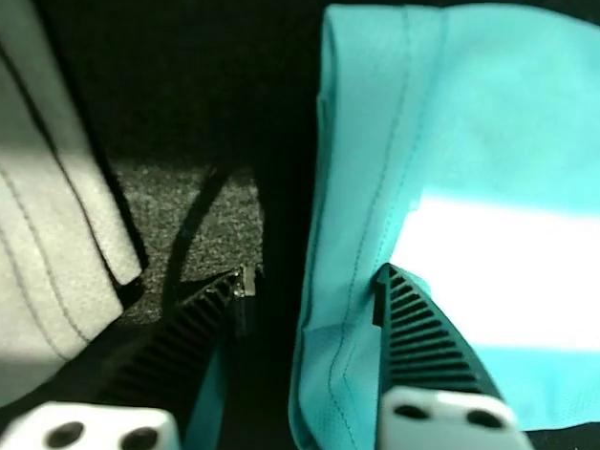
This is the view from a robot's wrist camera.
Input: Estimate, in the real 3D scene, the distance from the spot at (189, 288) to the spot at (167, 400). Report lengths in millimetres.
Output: Approx. 67 mm
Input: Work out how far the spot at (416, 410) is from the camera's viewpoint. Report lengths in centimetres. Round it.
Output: Approx. 8 cm
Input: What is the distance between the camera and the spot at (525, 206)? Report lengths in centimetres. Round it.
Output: Approx. 14 cm
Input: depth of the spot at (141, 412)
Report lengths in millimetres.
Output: Approx. 76 mm
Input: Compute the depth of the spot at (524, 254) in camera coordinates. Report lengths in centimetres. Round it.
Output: Approx. 14 cm
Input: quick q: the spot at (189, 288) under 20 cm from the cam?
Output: Yes
